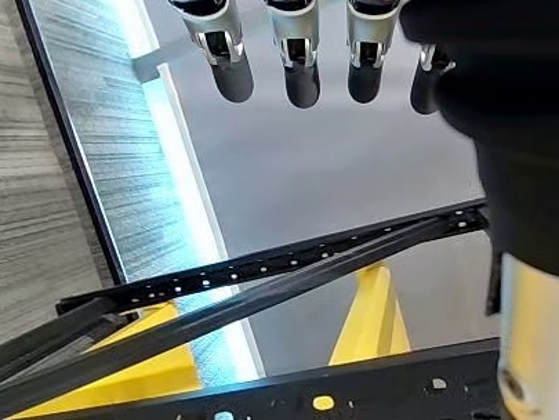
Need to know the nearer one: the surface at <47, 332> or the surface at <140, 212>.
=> surface at <47, 332>
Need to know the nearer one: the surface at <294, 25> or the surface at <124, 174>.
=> surface at <294, 25>
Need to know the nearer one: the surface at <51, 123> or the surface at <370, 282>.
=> surface at <370, 282>
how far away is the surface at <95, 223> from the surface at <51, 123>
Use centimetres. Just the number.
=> 17.7
